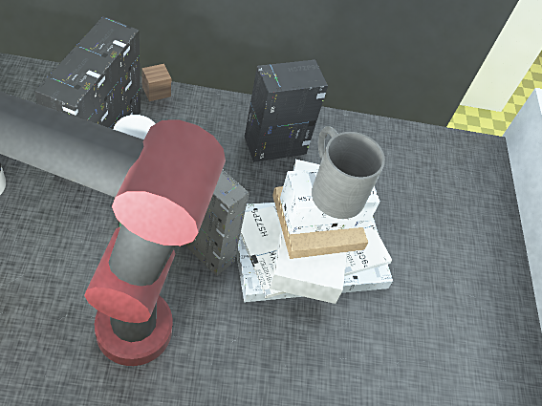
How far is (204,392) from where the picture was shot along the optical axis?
2.873 feet

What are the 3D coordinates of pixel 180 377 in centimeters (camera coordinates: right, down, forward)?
(-12.6, 24.3, 88.2)

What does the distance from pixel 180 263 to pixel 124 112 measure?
0.282m

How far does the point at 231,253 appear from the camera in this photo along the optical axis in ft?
3.151

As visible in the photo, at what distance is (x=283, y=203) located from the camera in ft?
3.062

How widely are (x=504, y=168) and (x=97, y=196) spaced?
74.7 cm

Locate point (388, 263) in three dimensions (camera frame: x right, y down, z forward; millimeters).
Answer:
(187, 96, 1007)

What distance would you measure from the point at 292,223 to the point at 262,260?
10.5 cm

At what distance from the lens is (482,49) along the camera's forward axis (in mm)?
1444

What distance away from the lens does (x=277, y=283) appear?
3.024 ft

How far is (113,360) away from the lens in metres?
0.873

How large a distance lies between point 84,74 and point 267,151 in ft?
1.103

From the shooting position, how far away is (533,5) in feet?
6.412

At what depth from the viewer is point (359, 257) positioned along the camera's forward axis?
99.6cm

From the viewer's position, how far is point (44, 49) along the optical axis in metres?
1.547

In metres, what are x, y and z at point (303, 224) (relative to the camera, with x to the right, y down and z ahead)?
(0.046, 0.031, 0.901)
